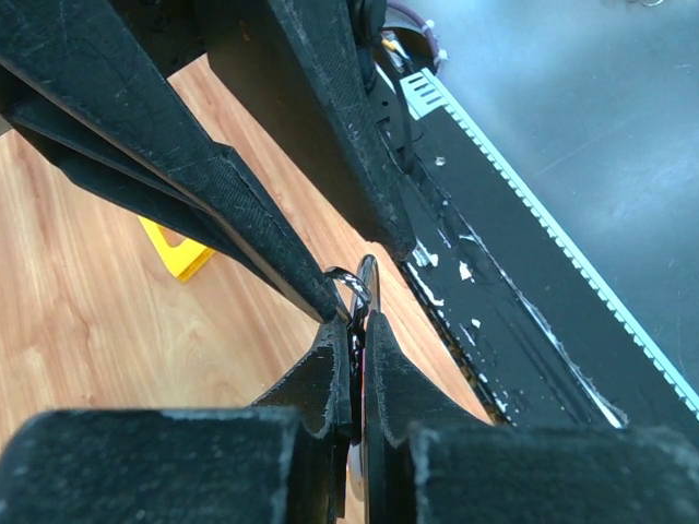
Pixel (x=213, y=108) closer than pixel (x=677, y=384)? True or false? False.
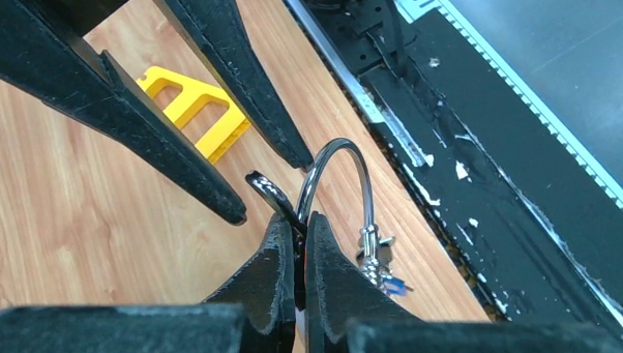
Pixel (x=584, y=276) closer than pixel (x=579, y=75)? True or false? True.
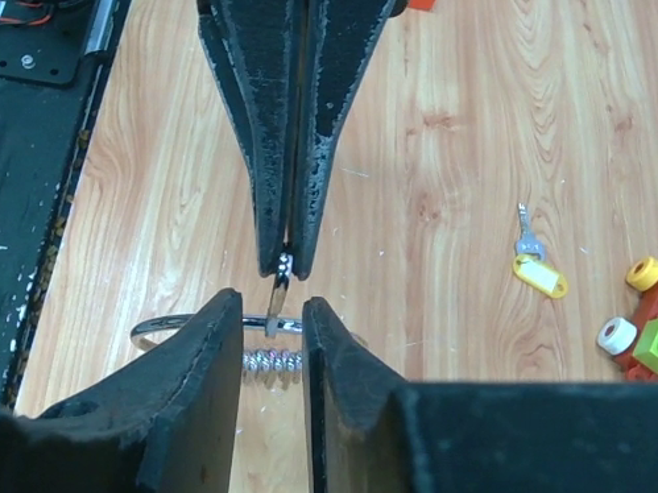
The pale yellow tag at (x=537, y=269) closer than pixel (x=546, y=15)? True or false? True.
